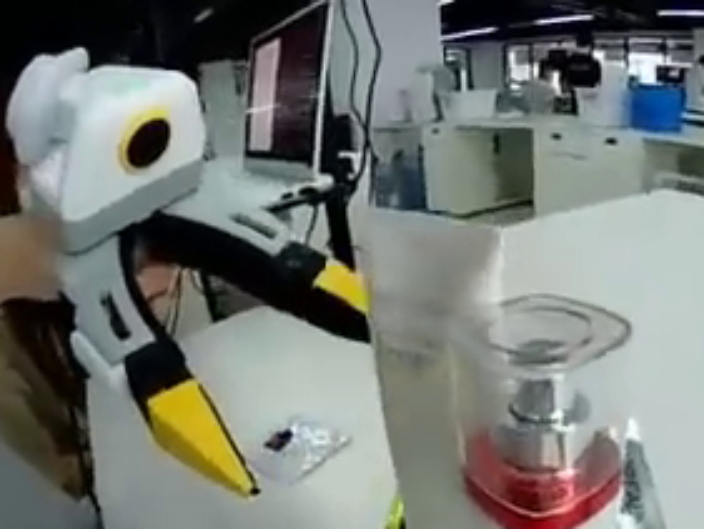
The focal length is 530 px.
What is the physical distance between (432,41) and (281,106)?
13.488ft

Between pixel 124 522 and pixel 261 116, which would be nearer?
pixel 124 522

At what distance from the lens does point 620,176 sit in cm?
248.4

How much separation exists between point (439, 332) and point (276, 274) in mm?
115

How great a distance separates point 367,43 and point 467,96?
1.122 m

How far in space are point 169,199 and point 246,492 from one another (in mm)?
139

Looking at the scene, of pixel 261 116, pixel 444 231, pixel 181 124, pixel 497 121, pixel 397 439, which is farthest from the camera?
pixel 497 121

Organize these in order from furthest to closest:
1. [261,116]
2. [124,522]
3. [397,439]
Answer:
[261,116]
[124,522]
[397,439]

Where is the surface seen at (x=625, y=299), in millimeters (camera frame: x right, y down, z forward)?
(288, 29, 510)

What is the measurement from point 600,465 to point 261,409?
35.0 centimetres

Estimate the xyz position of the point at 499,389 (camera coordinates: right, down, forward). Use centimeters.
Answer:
(3.5, 2.9, 11.9)

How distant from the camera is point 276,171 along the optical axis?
2.586 feet

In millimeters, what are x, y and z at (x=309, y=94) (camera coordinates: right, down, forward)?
(-64, -225, 675)

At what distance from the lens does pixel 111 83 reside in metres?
0.198

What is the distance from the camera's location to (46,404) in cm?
57.6

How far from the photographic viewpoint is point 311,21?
66.8 centimetres

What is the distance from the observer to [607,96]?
8.811 feet

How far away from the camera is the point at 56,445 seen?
57.3 cm

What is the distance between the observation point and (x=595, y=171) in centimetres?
263.2

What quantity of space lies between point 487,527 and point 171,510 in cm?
27.6

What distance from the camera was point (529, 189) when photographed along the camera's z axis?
12.681 ft

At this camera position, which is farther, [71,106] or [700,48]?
[700,48]

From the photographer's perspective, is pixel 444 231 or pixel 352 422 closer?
pixel 444 231
